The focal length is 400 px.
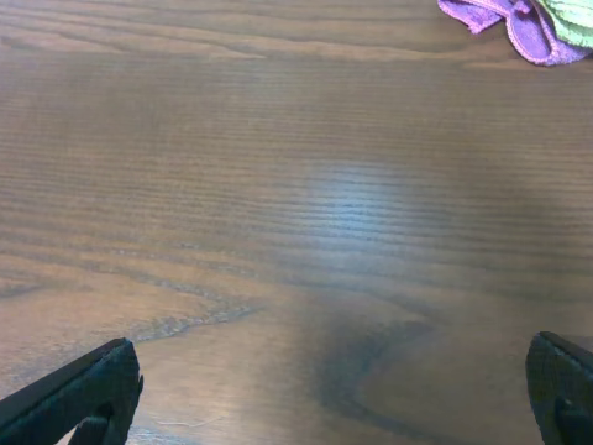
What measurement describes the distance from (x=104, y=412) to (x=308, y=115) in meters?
0.204

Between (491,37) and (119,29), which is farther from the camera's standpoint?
(119,29)

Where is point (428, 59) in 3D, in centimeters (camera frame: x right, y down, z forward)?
(9.1, -11.3, 27.1)

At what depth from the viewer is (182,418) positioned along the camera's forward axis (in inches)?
6.88

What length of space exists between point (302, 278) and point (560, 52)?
0.224 meters

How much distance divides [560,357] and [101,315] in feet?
0.638

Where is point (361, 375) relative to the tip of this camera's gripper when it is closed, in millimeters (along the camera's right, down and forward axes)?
(22, 33, 81)

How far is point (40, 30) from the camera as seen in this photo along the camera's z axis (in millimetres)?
324

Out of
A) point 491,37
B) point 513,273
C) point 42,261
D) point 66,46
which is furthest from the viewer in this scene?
point 66,46

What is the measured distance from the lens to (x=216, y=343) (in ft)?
0.620

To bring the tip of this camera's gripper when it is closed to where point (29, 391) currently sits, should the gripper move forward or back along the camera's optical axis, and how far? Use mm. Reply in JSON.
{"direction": "back", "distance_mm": 21}

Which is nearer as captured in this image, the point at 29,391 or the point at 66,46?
the point at 29,391

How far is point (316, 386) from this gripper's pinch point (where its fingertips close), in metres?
0.089

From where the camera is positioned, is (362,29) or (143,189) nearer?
(143,189)

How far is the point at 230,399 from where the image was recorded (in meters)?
0.176

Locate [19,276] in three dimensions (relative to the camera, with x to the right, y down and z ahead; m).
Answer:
(-0.144, 0.028, 0.217)

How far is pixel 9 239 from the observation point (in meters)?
0.229

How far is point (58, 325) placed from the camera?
0.202 metres

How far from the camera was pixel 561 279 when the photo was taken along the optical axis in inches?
7.34

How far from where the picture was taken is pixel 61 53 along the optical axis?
0.307 meters

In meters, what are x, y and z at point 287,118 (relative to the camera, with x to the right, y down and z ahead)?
(-0.005, -0.066, 0.255)

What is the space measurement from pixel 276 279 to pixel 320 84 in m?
0.141

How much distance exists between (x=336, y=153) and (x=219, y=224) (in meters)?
0.080

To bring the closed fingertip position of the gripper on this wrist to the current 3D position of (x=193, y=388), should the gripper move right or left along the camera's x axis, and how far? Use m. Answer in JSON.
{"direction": "left", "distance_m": 0.052}

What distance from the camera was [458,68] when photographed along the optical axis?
264mm

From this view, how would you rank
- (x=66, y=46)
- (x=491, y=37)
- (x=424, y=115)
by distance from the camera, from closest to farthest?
1. (x=424, y=115)
2. (x=491, y=37)
3. (x=66, y=46)

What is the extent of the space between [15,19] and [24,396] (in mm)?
371
